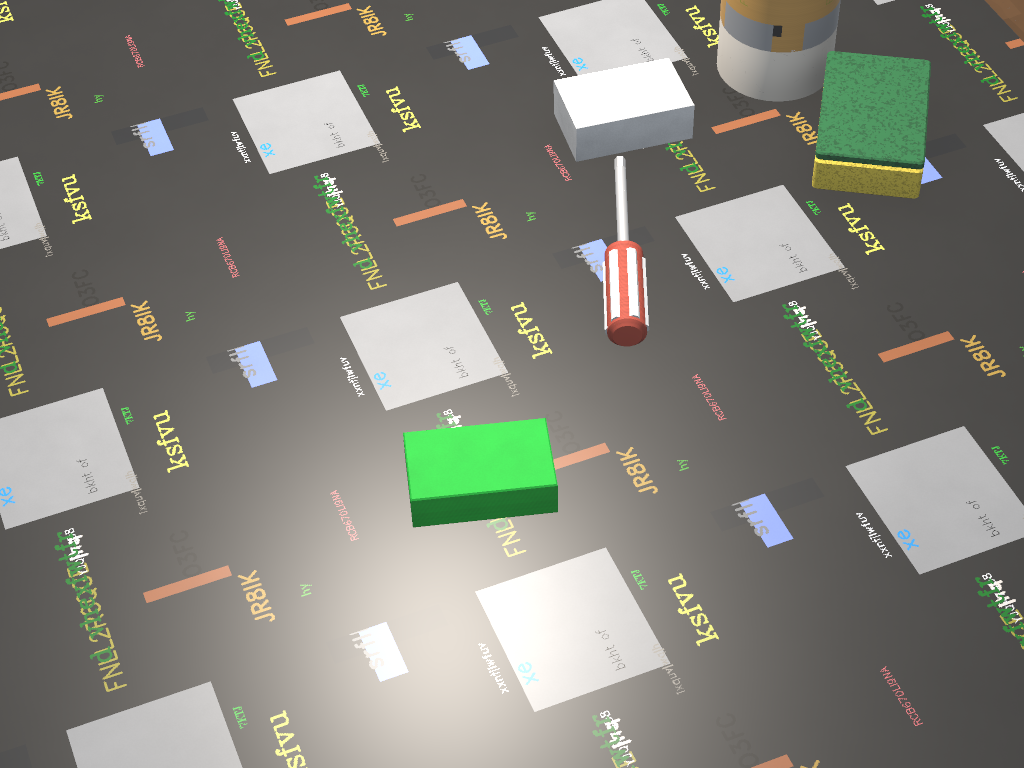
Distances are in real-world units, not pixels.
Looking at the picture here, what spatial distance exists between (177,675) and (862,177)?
0.52 metres

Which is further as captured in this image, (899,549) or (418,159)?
(418,159)

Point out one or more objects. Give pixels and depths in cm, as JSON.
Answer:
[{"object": "screwdriver", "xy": [624, 276], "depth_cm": 117.5}, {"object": "sponge", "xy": [872, 125], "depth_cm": 125.0}]

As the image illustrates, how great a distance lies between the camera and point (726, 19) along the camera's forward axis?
129.6 cm

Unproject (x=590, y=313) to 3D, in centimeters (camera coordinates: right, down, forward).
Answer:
(4.6, -4.1, 118.8)

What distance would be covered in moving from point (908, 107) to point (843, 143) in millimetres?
55

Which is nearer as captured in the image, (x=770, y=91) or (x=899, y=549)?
(x=899, y=549)

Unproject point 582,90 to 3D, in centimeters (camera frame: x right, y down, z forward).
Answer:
(4.5, -18.6, 128.3)

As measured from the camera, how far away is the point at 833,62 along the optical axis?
129.2cm

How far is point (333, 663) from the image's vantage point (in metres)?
1.02

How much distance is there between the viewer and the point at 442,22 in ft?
4.52

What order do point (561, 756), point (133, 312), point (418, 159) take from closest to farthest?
point (561, 756) → point (133, 312) → point (418, 159)

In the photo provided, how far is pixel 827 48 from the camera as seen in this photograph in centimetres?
130.1

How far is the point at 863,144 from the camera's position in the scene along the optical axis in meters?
1.24

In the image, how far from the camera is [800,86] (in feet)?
4.29

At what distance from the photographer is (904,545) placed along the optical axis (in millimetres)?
1068

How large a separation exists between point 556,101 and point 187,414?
1.078ft

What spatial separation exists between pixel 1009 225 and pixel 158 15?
589 millimetres
